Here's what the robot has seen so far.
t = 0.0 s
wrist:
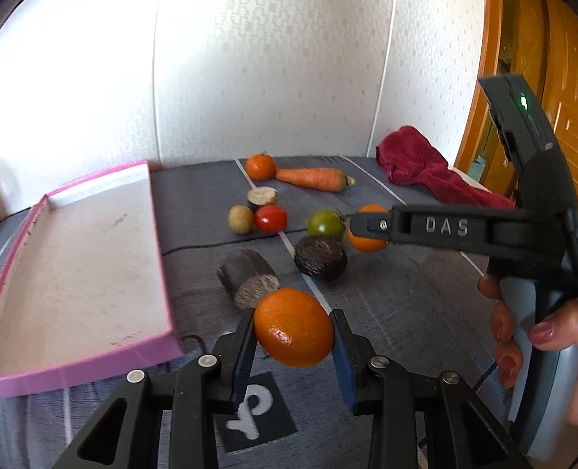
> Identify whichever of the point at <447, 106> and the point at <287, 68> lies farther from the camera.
The point at <447, 106>.
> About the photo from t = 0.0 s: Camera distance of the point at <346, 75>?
35.2 cm.
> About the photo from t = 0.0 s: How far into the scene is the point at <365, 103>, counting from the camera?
39.9 cm.
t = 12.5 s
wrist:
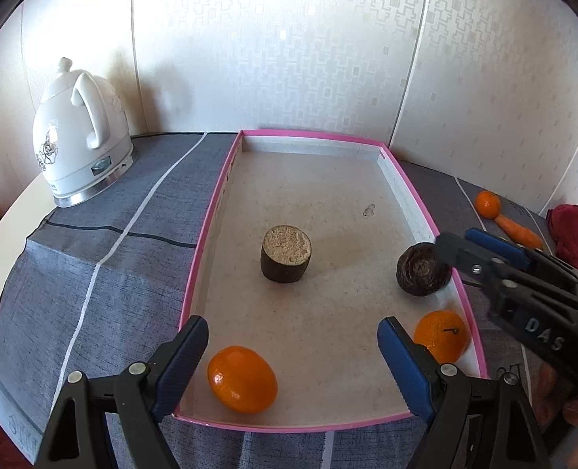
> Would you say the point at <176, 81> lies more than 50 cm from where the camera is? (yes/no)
No.
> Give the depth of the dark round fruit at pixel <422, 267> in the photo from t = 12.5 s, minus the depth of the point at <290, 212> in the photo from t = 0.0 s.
-10.1 cm.
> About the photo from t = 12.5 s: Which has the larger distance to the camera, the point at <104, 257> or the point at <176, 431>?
The point at <104, 257>.
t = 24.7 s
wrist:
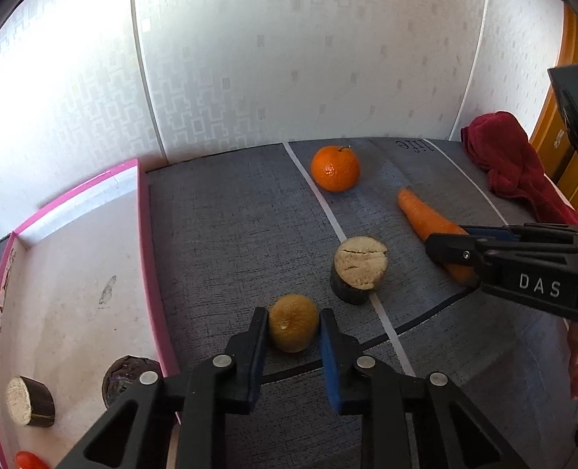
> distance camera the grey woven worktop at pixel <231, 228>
16.7 cm.
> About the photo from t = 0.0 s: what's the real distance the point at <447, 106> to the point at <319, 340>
64.4 cm.
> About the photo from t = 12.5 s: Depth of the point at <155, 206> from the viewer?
22.0 cm.
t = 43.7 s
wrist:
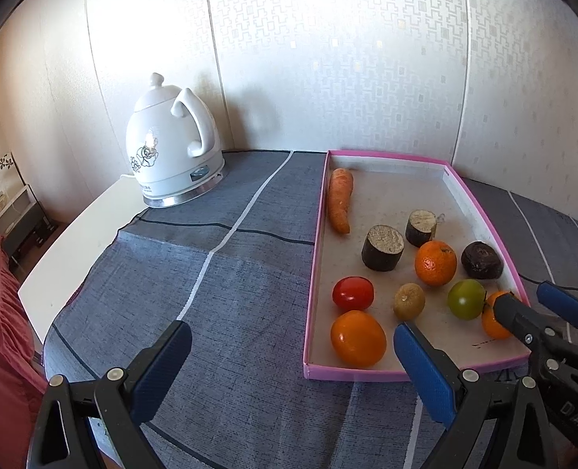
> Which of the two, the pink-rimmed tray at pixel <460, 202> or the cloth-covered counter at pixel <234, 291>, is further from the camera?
The pink-rimmed tray.
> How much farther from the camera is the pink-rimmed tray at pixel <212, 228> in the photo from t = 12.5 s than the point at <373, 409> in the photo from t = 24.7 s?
12.9 cm.
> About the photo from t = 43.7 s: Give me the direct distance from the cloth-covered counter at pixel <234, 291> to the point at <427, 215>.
19.7 cm.
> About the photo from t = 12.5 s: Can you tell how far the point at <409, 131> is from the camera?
28.8 cm.
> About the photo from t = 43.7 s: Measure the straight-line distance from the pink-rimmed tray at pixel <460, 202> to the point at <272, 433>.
32.4 cm.
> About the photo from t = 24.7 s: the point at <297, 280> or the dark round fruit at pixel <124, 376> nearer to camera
The dark round fruit at pixel <124, 376>.
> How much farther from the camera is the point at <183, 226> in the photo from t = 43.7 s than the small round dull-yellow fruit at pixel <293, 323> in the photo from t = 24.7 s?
17.8 cm.
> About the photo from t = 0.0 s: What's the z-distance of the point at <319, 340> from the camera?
9.4 cm.
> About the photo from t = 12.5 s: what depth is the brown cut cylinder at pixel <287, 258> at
15.6 cm.
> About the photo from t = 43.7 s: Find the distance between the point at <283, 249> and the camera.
23.3 cm.
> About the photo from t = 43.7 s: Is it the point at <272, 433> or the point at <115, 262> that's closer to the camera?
The point at <272, 433>.
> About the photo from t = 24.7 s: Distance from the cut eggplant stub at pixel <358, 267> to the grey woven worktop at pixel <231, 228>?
9.1 cm.
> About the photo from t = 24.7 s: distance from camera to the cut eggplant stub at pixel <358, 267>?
12.2 cm.
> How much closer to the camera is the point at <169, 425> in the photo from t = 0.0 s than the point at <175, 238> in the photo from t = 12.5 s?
10.5 cm.
